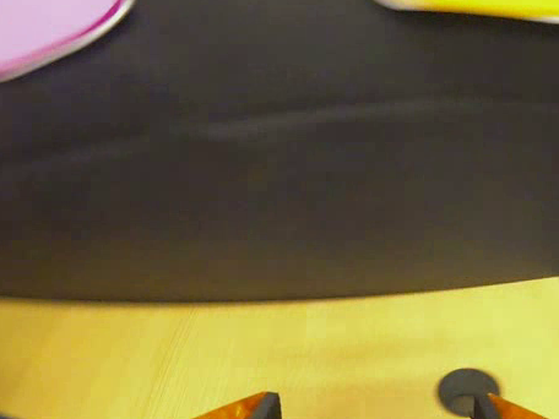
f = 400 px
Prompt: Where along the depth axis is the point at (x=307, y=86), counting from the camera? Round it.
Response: ~9 inches.

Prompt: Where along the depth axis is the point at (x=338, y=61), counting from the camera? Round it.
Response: ~8 inches.

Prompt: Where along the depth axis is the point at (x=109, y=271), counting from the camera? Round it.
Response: ~15 inches.

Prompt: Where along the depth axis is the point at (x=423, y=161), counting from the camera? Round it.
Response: ~10 inches.

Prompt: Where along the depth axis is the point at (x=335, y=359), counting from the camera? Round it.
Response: ~12 inches.

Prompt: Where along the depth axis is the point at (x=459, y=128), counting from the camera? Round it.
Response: ~9 inches.

